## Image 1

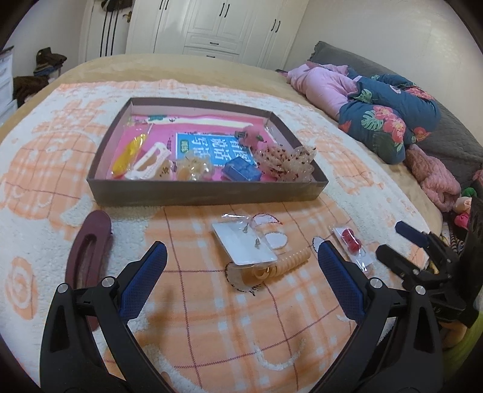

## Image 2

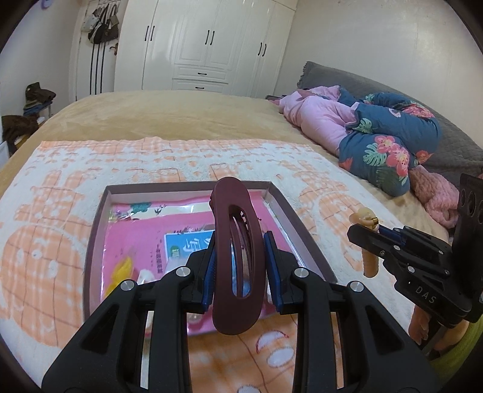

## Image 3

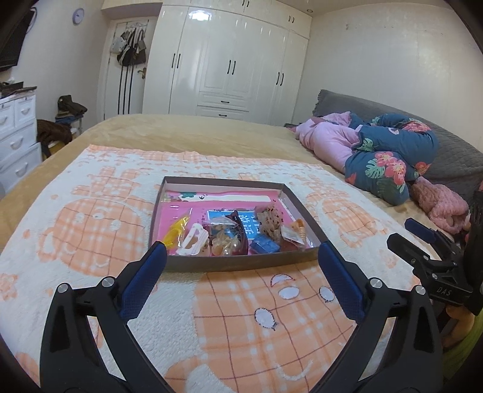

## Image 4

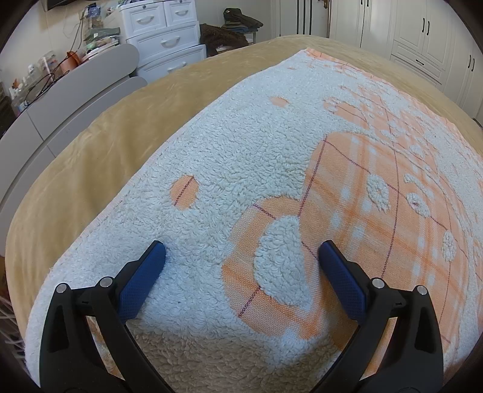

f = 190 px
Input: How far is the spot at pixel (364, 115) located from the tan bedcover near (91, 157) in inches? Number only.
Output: 12.2
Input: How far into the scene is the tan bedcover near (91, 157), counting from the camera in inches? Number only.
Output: 5.8
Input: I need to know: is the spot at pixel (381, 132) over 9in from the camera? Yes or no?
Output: No
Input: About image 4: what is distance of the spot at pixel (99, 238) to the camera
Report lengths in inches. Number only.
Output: 3.6
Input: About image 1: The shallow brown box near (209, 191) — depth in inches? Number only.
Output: 7.5
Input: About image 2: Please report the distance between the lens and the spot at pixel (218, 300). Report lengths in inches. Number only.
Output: 3.2
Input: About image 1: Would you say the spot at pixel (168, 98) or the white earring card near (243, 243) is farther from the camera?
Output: spot at pixel (168, 98)
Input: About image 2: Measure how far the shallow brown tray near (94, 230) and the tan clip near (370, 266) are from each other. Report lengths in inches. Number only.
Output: 12.7
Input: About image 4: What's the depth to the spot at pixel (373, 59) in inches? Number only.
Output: 21.0
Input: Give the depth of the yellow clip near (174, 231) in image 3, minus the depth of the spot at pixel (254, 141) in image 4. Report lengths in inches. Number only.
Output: 5.3
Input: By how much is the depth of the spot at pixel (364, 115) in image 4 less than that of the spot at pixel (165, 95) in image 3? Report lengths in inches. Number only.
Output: 79.1
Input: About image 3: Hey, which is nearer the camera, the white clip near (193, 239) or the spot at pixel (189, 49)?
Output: white clip near (193, 239)
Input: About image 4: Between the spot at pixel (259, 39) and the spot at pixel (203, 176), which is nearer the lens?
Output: spot at pixel (203, 176)
